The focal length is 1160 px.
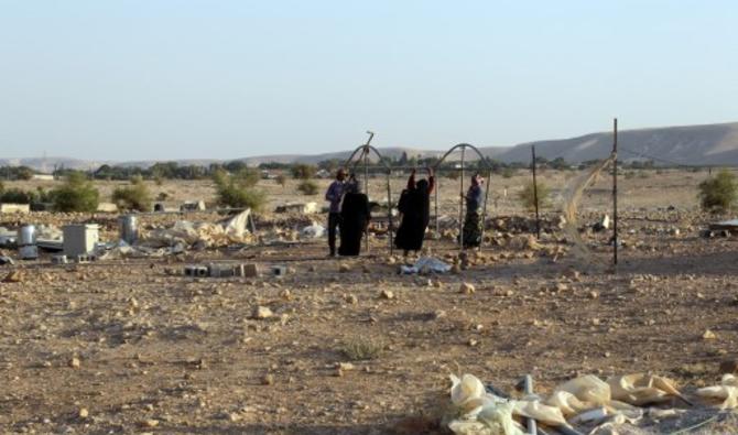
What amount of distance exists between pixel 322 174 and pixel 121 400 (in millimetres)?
63050

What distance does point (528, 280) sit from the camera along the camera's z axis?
1535 cm

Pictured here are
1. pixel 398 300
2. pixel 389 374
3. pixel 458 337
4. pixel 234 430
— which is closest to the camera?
pixel 234 430

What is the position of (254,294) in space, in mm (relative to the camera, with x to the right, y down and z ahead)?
(-1380, 933, 14039)

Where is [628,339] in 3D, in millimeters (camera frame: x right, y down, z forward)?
(2410, 1136, 10773)

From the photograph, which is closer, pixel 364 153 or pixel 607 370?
pixel 607 370

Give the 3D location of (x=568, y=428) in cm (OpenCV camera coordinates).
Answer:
(122, 129, 709)

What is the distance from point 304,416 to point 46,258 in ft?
44.7

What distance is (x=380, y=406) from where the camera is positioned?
8.18m

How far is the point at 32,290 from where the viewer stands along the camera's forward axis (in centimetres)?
1483

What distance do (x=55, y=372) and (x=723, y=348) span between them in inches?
228

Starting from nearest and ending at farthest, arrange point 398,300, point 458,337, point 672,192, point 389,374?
point 389,374 < point 458,337 < point 398,300 < point 672,192

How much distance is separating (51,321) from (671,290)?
718 centimetres

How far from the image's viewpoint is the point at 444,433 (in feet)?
23.5

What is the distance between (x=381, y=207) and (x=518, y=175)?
136 feet

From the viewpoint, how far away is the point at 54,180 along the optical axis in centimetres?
6962

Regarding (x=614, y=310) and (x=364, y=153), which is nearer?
(x=614, y=310)

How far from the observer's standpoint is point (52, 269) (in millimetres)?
17812

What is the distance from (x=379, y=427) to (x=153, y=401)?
185 centimetres

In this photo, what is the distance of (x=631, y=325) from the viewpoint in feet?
37.9

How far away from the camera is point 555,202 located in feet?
131

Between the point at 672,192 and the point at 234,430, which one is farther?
the point at 672,192

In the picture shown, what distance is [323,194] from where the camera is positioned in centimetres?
5206
